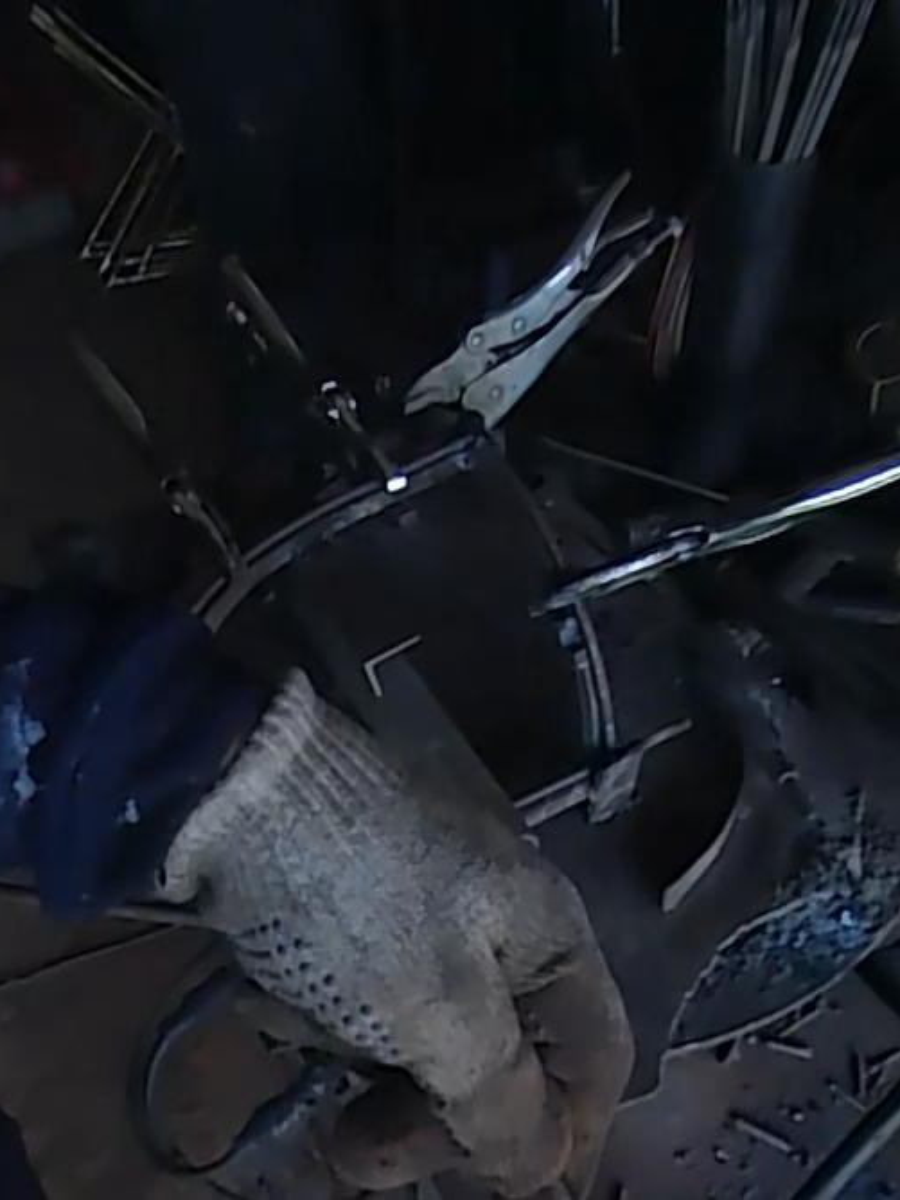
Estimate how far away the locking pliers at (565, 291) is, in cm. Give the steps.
Edge pixels: (630, 178), (405, 408)
Actual size across the line of sight ≈ 16.4 cm
Size in the image = √((630 - 405)² + (408 - 178)²) = 322 px
Focal length ≈ 1090 px
Depth = focal length × actual size / size in the image = 1090 × 16.4 / 322 = 55.5 cm
